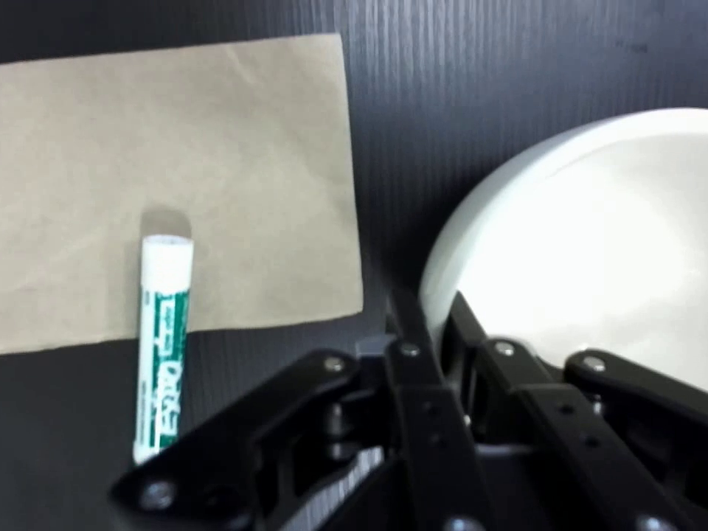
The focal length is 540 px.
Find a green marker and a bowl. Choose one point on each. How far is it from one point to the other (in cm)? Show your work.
Green marker: at (162, 354), depth ≈ 20.3 cm
Bowl: at (630, 235), depth ≈ 18.0 cm
Difference across the image ≈ 16.8 cm
Depth difference = 20.3 - 18.0 = 2.3 cm
Distance = sqrt(difference across the image^2 + depth difference^2) = sqrt(16.8^2 + 2.3^2) = 17.0 cm
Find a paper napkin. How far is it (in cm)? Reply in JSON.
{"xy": [130, 169], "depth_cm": 20.3}
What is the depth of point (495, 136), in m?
0.21
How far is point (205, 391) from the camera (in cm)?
22.6
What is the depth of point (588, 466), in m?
0.08
